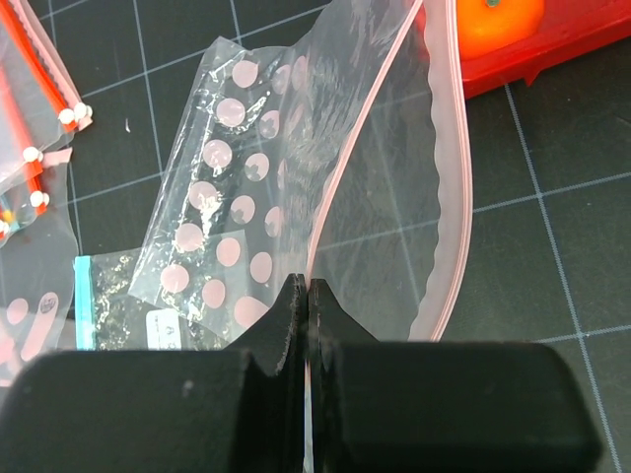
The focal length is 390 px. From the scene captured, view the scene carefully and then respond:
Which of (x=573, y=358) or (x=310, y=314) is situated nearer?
(x=310, y=314)

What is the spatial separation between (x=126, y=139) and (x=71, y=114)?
0.214 feet

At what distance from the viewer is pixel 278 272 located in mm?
339

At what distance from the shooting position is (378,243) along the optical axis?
12.32 inches

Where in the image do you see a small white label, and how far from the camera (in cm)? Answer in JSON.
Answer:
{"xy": [164, 330], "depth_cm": 35.9}

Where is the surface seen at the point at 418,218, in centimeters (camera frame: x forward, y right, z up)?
(30.8, 8.1, 1.6)

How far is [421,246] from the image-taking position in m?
0.305

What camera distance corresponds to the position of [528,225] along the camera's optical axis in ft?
0.976

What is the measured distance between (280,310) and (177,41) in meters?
0.374

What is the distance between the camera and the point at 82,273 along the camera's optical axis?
1.249ft

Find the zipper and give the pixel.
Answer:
(465, 177)

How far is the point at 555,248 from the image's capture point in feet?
0.958

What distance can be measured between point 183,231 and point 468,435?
362mm

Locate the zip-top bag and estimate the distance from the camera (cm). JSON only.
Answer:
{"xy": [237, 197], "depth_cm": 35.5}

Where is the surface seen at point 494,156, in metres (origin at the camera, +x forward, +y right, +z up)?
(0.307, 0.142, 0.066)

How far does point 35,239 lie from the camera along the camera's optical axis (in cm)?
39.6

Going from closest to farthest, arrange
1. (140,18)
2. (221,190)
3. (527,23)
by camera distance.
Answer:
1. (527,23)
2. (221,190)
3. (140,18)

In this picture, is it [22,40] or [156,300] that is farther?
[22,40]

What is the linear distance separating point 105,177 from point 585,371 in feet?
1.490

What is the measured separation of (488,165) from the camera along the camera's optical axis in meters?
0.308

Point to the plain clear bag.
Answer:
[113,296]
